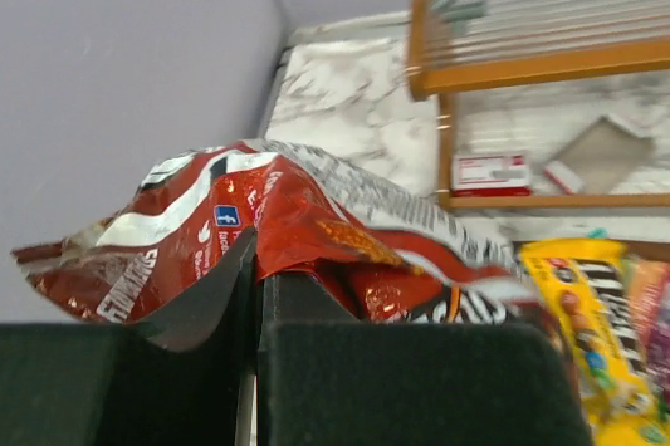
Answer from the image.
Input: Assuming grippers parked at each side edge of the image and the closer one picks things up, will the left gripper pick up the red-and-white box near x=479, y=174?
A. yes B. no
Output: B. no
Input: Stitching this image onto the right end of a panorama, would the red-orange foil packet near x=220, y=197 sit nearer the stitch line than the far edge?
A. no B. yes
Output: B. yes
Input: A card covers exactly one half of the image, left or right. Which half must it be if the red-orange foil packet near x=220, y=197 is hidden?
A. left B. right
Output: A. left
